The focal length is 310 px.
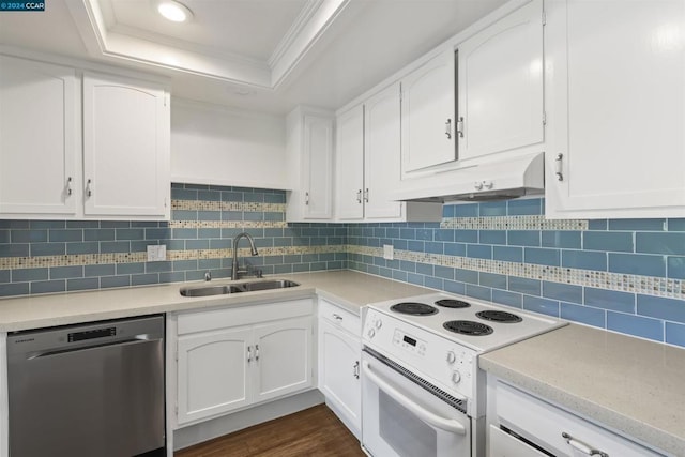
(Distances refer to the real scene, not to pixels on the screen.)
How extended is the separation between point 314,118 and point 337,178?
1.67 ft

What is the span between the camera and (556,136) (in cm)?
114

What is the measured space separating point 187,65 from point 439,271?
2013mm

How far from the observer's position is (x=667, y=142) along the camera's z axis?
89 centimetres

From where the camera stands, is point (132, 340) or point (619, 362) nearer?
point (619, 362)

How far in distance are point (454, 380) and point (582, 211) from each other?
0.74m

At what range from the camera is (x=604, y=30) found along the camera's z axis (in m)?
1.02

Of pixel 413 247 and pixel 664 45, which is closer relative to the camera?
pixel 664 45

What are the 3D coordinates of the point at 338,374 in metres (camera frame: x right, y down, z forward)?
(-0.02, 0.93, 2.00)

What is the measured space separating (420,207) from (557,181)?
844 millimetres

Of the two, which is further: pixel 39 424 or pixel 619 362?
pixel 39 424

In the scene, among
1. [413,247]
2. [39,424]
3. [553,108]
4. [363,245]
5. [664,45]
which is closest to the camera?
[664,45]

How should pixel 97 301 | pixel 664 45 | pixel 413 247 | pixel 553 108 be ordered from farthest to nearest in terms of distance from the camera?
1. pixel 413 247
2. pixel 97 301
3. pixel 553 108
4. pixel 664 45

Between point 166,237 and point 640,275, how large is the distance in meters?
2.65

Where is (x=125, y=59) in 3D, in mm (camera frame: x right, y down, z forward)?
(-1201, -937, 1732)

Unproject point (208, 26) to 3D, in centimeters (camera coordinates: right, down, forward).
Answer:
(-72, -108, 167)

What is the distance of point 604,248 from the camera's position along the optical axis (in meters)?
1.30

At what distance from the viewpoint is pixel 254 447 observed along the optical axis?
75.4 inches

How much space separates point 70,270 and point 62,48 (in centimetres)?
128

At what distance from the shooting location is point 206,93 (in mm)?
2205

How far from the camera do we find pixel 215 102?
7.81 feet

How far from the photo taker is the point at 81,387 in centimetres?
155

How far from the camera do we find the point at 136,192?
1.90 meters
